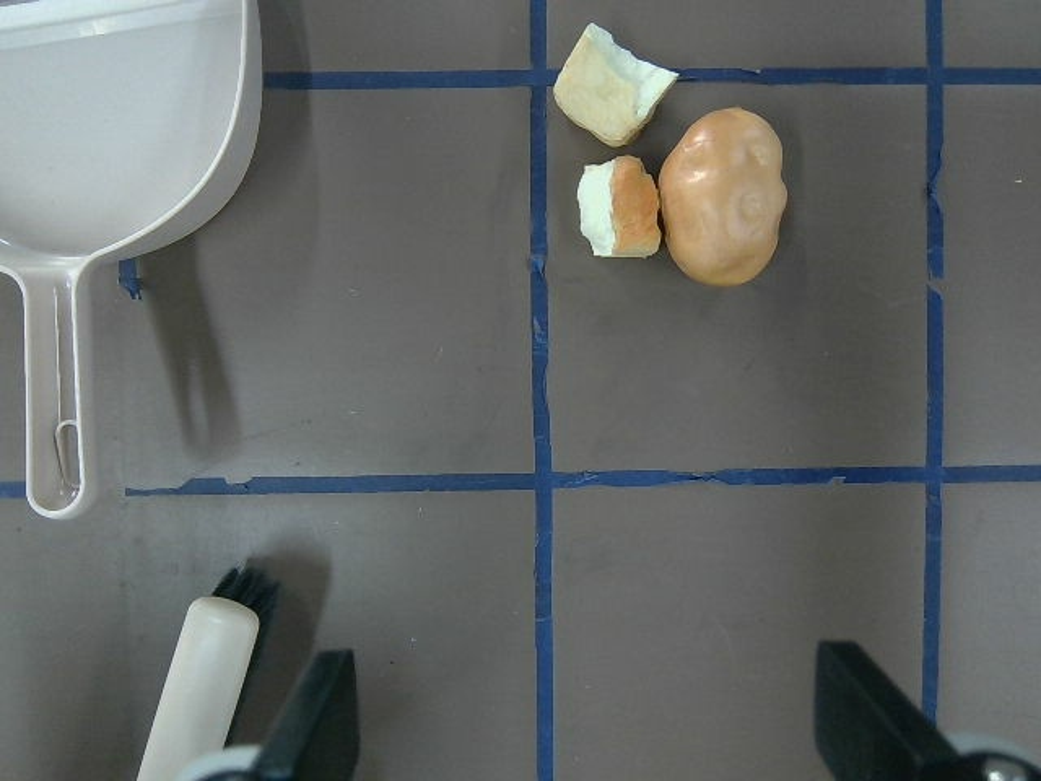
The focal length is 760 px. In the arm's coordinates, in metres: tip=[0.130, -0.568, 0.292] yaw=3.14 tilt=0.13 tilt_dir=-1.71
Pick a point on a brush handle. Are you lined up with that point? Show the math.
Brush handle: at (218, 633)
Going straight down, the gripper lands at: (537, 497)
Gap right in the image ≈ -0.181 m
Gap up in the image ≈ -0.067 m
Image right, in the arm's axes = (cos(yaw), sin(yaw)) = (cos(3.14), sin(3.14)) = (-1.000, 0.002)
Image up, in the arm's axes = (-sin(yaw), cos(yaw)) = (-0.002, -1.000)
Move = gap right · image right + gap up · image up = -0.181 · (-1.000, 0.002) + (-0.067) · (-0.002, -1.000) = (0.181, 0.067) m
Goal = tip + move = (0.130, -0.568) + (0.181, 0.067) = (0.311, -0.501) m
Length of the move = √(0.181² + 0.067²) = 0.193 m
Lined up (within 0.02 m)? 0.193 ≥ 0.02, so no
